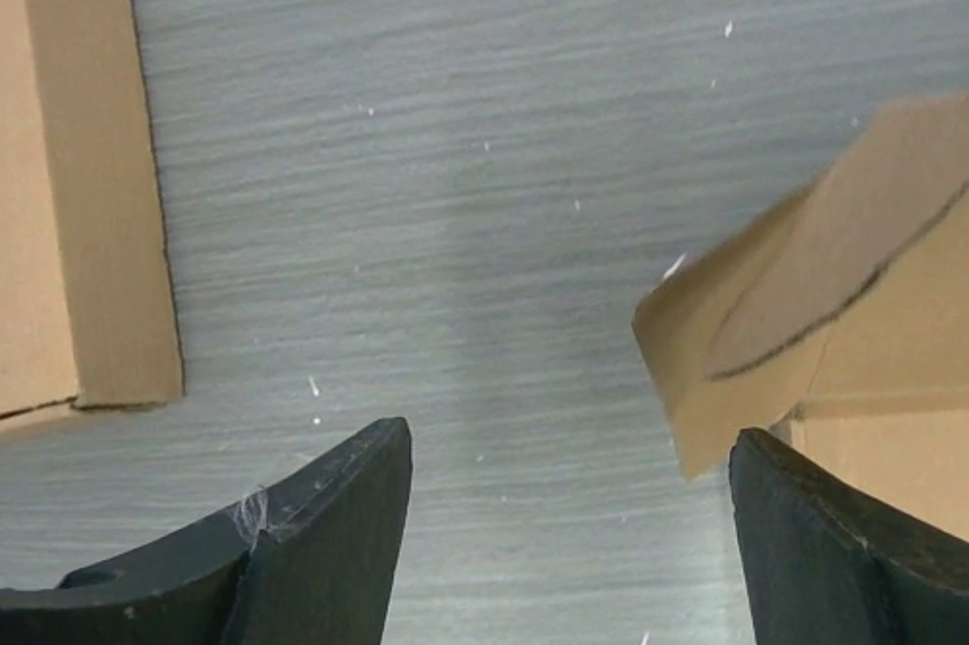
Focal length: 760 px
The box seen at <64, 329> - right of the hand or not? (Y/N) N.
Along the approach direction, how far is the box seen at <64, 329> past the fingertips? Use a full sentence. Counting only the direction the gripper points, the box seen at <64, 329> is ahead of the jaw tips by 5.4 inches.
